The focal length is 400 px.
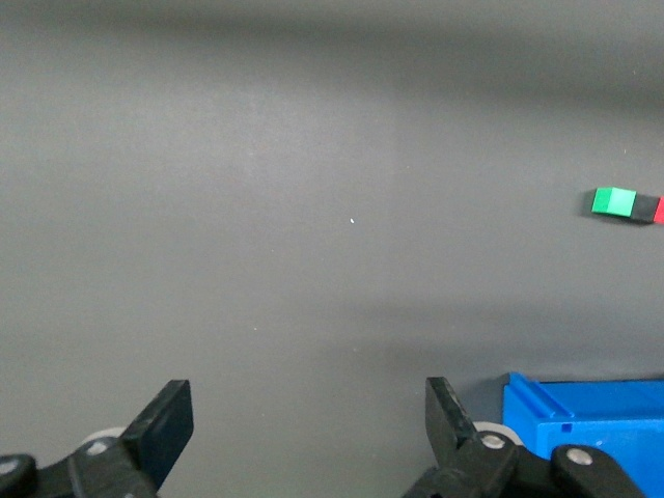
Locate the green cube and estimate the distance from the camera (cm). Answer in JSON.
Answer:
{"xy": [612, 200], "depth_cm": 56.4}

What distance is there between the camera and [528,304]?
62.0 cm

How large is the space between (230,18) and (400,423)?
2.191 feet

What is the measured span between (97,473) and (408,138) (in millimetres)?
567

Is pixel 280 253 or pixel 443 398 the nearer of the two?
pixel 443 398

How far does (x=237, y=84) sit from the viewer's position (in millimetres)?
582

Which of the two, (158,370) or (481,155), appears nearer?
(481,155)

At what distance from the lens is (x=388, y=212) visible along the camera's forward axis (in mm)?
604

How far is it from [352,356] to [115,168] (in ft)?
1.511

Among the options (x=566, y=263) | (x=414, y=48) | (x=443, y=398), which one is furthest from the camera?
(x=566, y=263)

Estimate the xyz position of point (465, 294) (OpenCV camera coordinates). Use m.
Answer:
(0.201, 0.063, 0.619)

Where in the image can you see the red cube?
(660,211)

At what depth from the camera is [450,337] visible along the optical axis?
62.8cm

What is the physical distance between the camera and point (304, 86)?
0.582m

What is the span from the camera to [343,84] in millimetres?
581

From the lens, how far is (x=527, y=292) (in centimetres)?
61.8

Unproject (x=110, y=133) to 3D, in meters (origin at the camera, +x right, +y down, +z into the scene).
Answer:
(-0.334, -0.178, 0.592)

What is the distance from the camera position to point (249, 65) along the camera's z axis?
0.578 m

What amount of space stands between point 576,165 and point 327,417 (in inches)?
21.48
